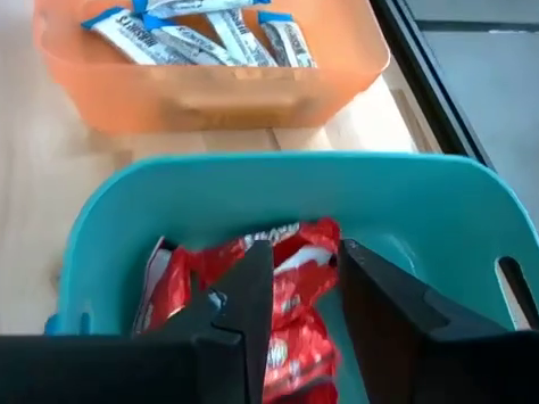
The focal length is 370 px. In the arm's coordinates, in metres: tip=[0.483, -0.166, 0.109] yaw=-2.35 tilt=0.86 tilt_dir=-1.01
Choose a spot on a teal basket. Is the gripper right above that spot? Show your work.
Teal basket: at (304, 194)
Where the gripper would land: (247, 320)
Offset right in the picture: about 0.016 m
Offset up in the picture: about 0.052 m
Picture right, in the arm's axes = (cos(yaw), sin(yaw)) = (cos(-2.35), sin(-2.35)) = (-0.703, -0.711)
Picture up, in the arm's axes = (-sin(yaw), cos(yaw)) = (0.711, -0.703)
Move = offset right * picture right + offset up * picture up = 0.016 * (-0.703, -0.711) + 0.052 * (0.711, -0.703) = (0.026, -0.048) m
New position = tip + move = (0.483, -0.166) + (0.026, -0.048) = (0.509, -0.214) m
Length of the move = sqrt(0.026^2 + (-0.048)^2) = 0.055 m
Lined up (within 0.02 m)? 0.055 >= 0.02, so no
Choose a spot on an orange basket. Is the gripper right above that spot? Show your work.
Orange basket: at (212, 91)
Where the gripper would land: (247, 320)
Offset right in the picture: about -0.034 m
Offset up in the picture: about 0.107 m
Picture right, in the arm's axes = (cos(yaw), sin(yaw)) = (cos(-2.35), sin(-2.35)) = (-0.703, -0.711)
Picture up, in the arm's axes = (-sin(yaw), cos(yaw)) = (0.711, -0.703)
Move = offset right * picture right + offset up * picture up = -0.034 * (-0.703, -0.711) + 0.107 * (0.711, -0.703) = (0.100, -0.051) m
New position = tip + move = (0.483, -0.166) + (0.100, -0.051) = (0.583, -0.217) m
Length of the move = sqrt(0.100^2 + (-0.051)^2) = 0.112 m
Lined up (within 0.02 m)? 0.112 >= 0.02, so no
